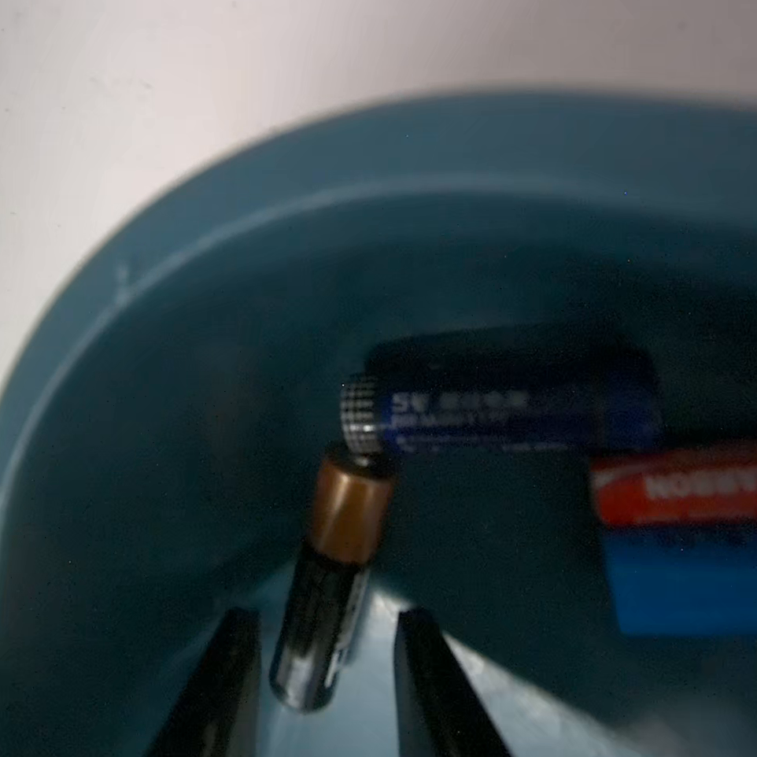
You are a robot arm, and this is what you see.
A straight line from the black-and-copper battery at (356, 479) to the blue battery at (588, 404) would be 0.04 metres long.
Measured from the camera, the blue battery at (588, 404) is 0.08 metres away.
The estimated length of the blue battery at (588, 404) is 0.05 metres.
